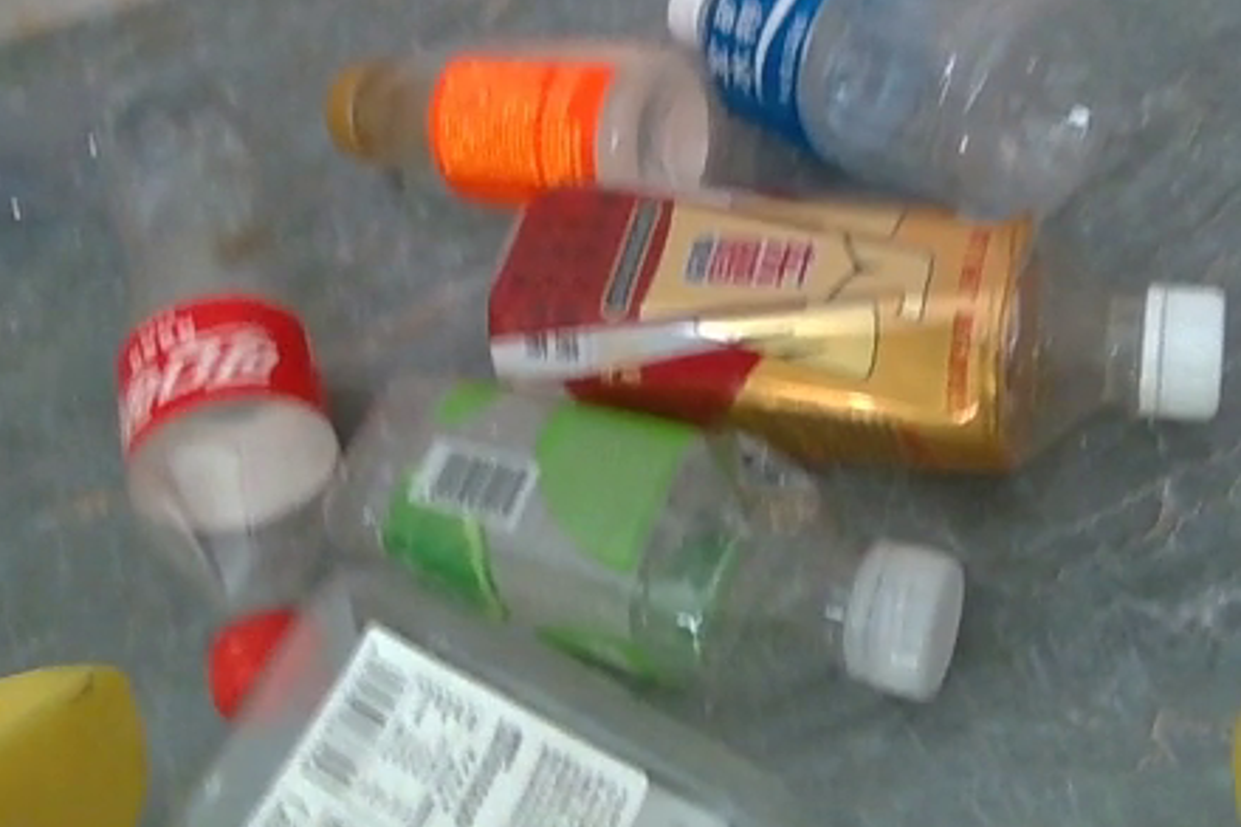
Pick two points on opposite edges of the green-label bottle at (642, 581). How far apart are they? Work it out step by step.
Real size ≈ 5.9 cm
Endpoints: (621, 672), (679, 425)
Size in pixels = √((679 − 621)² + (672 − 425)²) = 254 px
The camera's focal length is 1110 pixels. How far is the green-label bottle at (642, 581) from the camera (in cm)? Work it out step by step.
Distance from the camera = focal length × real size / size in pixels = 1110 × 5.9 / 254 = 25.8 cm
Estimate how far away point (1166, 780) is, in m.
0.240
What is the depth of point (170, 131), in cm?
42.5
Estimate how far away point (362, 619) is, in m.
0.271
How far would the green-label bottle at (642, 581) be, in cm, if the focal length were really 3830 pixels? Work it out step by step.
Distance from the camera = focal length × real size / size in pixels = 3830 × 5.9 / 254 = 89.0 cm
